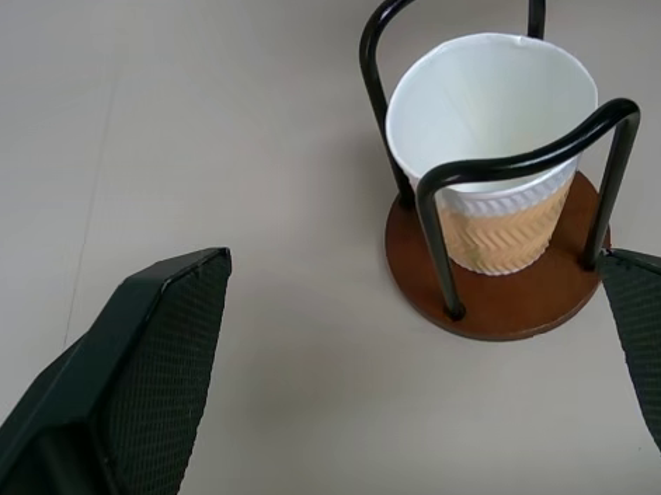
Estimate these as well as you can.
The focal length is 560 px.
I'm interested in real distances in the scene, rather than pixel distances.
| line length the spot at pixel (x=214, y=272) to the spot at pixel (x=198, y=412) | 2 centimetres. |
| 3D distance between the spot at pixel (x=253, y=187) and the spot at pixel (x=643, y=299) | 24 centimetres. |
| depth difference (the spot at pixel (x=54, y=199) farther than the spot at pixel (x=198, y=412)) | 26 centimetres. |
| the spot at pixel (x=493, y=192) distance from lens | 17 centimetres. |
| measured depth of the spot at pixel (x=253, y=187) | 31 centimetres. |
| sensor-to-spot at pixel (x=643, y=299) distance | 9 centimetres. |
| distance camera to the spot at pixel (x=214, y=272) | 10 centimetres. |
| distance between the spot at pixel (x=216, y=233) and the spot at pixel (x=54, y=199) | 13 centimetres. |
